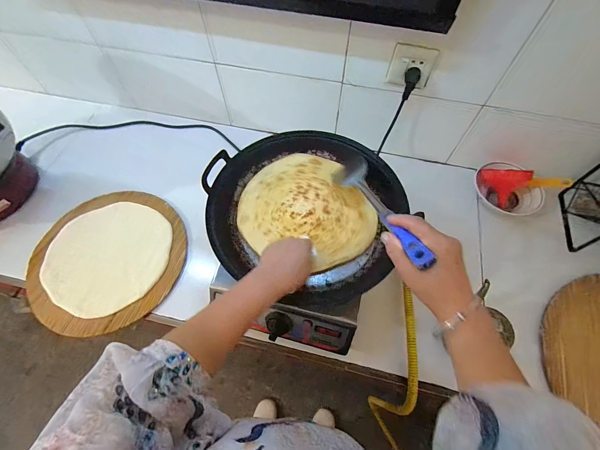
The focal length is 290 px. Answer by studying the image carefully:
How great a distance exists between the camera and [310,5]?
563 mm

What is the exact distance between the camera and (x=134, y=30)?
31.29 inches

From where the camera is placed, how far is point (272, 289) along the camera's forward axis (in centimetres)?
40.0

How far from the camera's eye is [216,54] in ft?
2.501

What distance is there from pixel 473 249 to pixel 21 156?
1.299 m

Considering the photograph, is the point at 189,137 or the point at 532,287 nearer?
the point at 532,287

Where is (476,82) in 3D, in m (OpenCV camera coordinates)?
(0.386, -0.313, 0.636)

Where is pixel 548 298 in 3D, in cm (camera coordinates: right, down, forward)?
(56.5, 16.9, 66.0)

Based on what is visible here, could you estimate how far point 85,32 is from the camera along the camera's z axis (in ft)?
2.581

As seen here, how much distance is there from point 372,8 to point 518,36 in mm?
286

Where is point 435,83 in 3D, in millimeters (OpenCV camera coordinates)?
(307, -321, 660)

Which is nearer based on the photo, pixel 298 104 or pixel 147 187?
pixel 298 104

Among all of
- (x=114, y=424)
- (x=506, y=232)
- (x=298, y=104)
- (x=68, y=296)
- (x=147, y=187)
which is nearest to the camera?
(x=114, y=424)

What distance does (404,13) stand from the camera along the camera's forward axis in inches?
20.28

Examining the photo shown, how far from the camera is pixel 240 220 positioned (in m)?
0.578

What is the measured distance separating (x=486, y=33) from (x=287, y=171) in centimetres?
47.7

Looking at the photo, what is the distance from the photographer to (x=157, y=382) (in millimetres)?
295

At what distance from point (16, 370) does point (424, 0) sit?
2.272 m

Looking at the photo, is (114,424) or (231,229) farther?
(231,229)

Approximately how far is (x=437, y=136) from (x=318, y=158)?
0.353 metres

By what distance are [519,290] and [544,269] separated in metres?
0.093

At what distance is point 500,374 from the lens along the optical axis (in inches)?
11.59

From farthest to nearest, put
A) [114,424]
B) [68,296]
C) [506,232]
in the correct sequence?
[506,232], [68,296], [114,424]
